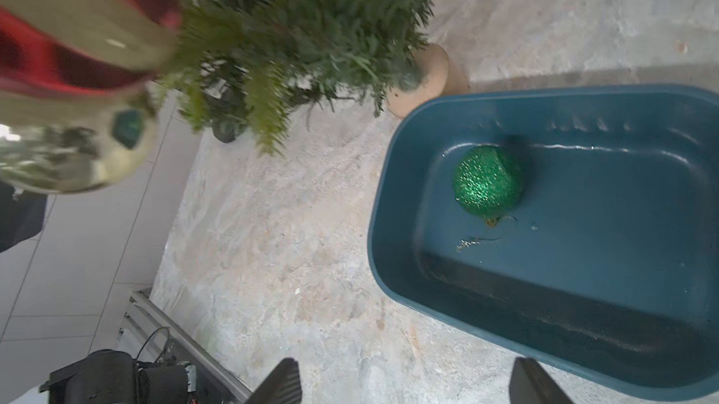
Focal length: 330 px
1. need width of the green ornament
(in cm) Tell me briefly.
6 cm, roughly.
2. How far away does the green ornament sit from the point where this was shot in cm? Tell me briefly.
Somewhere near 27 cm.
